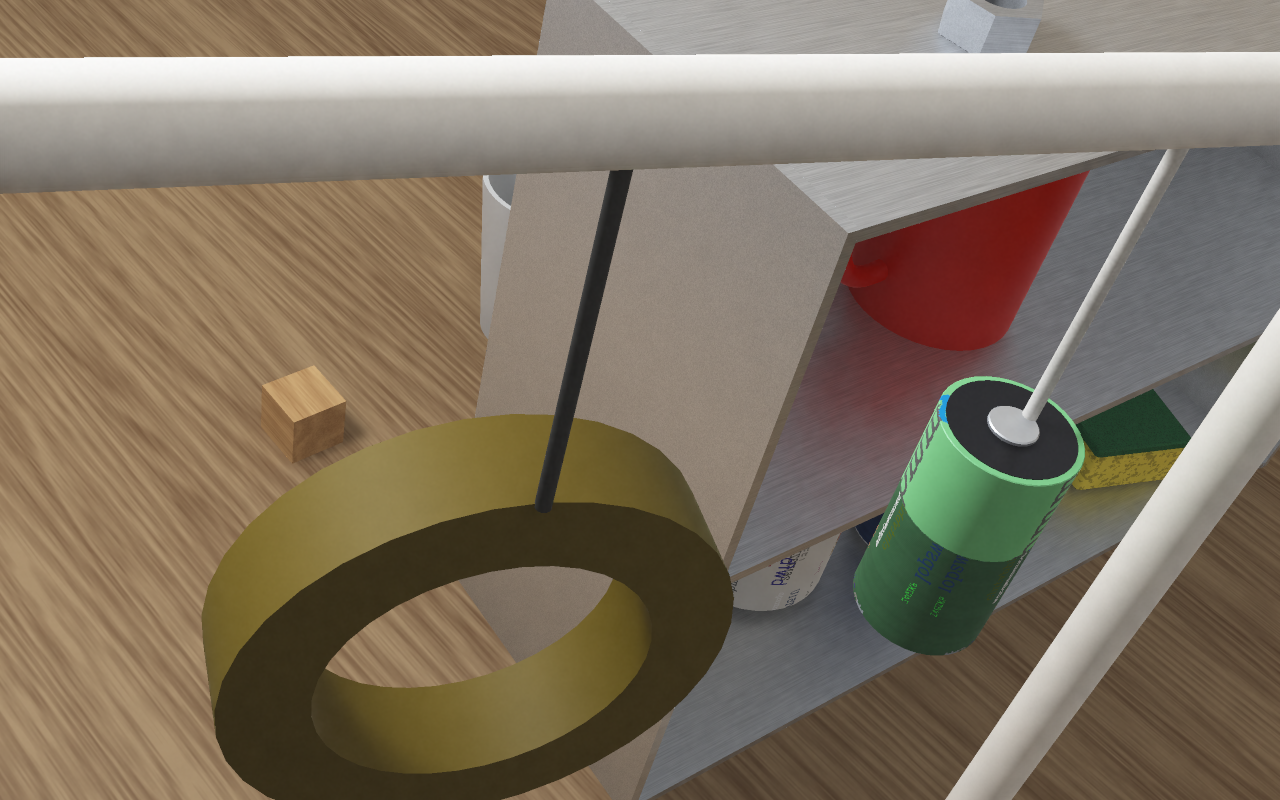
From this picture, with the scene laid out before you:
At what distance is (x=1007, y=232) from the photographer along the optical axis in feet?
1.947

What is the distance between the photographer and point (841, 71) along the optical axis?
8.35 inches

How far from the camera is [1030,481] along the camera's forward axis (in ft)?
0.950

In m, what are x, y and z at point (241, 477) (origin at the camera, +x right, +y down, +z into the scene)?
(-0.206, 0.040, 0.720)

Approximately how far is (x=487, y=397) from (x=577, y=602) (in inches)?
3.87

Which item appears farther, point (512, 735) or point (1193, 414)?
point (1193, 414)

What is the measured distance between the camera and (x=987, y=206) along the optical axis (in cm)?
58.5

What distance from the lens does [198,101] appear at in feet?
0.577

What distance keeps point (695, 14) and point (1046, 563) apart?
1.434ft

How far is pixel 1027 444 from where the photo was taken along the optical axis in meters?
0.296

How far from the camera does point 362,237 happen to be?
34.55 inches

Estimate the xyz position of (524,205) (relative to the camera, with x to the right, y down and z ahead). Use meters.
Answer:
(-0.045, -0.076, 0.543)

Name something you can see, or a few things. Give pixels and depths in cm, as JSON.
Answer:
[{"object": "block", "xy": [303, 413], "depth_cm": 71.8}]

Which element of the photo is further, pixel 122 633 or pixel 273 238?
pixel 273 238

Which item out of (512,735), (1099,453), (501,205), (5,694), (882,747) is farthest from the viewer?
(1099,453)

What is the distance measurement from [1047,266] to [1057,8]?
19.2 cm

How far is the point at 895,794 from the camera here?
0.663 meters

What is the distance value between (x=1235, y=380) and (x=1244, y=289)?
43.8 centimetres
